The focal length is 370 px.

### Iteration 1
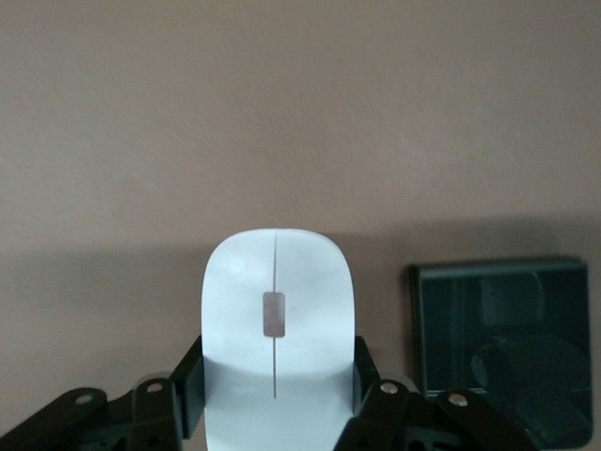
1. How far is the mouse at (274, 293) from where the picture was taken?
around 131 mm

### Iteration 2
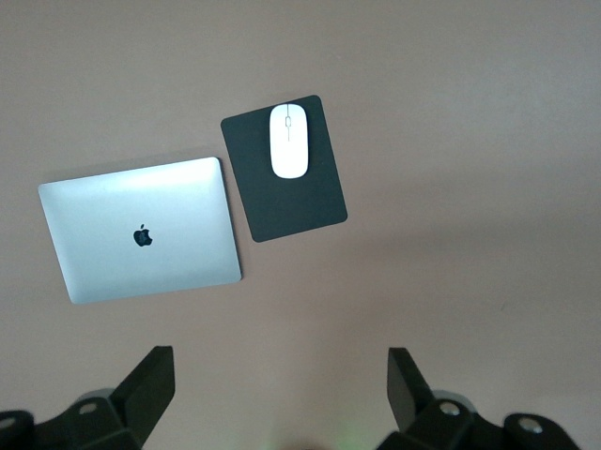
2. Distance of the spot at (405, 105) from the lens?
around 575 mm
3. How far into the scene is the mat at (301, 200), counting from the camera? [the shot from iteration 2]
around 603 mm
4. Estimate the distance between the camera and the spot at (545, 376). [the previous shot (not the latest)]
around 153 mm
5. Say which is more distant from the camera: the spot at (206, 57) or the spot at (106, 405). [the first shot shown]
the spot at (206, 57)
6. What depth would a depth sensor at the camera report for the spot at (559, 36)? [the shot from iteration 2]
around 555 mm
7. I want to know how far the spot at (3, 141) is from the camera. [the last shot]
around 585 mm
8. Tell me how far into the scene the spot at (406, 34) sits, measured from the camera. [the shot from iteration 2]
around 554 mm
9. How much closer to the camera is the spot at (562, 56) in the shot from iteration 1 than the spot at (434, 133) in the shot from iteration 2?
421 mm
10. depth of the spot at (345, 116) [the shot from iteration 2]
around 577 mm
